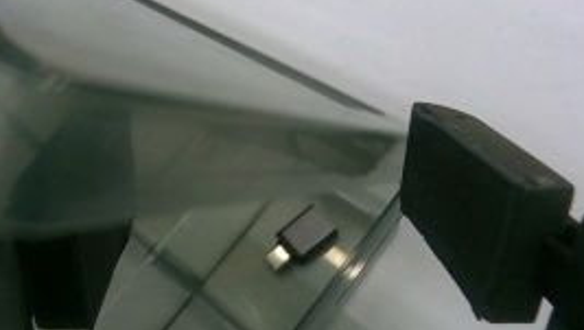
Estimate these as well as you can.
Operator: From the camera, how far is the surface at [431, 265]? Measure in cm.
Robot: The surface at [431, 265] sits about 17 centimetres away.
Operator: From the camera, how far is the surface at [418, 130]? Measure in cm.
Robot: The surface at [418, 130] sits about 10 centimetres away.
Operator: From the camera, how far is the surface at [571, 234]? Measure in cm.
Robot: The surface at [571, 234] sits about 8 centimetres away.
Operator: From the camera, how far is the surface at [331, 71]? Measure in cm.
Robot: The surface at [331, 71] sits about 22 centimetres away.
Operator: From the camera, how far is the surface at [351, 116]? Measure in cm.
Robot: The surface at [351, 116] sits about 20 centimetres away.
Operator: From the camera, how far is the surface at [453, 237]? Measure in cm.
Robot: The surface at [453, 237] sits about 9 centimetres away.
